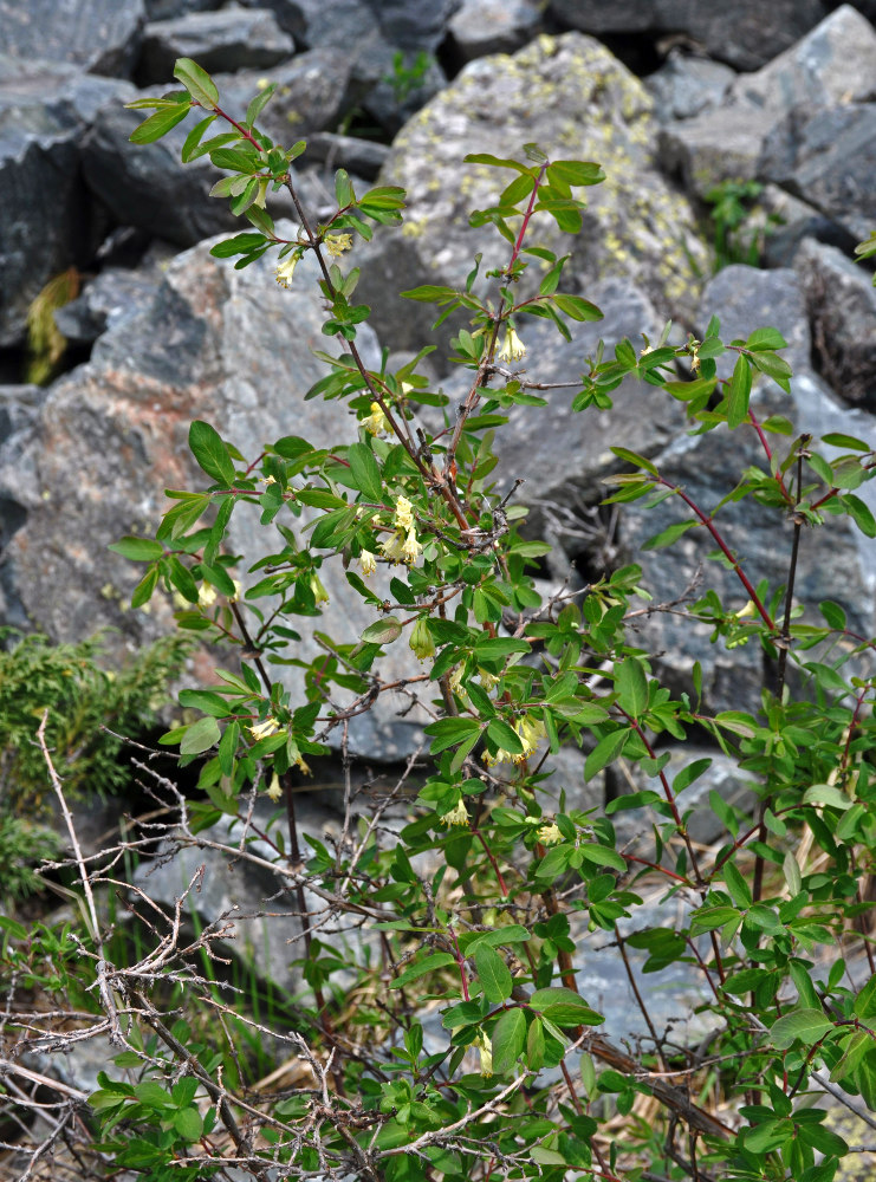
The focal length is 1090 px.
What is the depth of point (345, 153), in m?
4.914
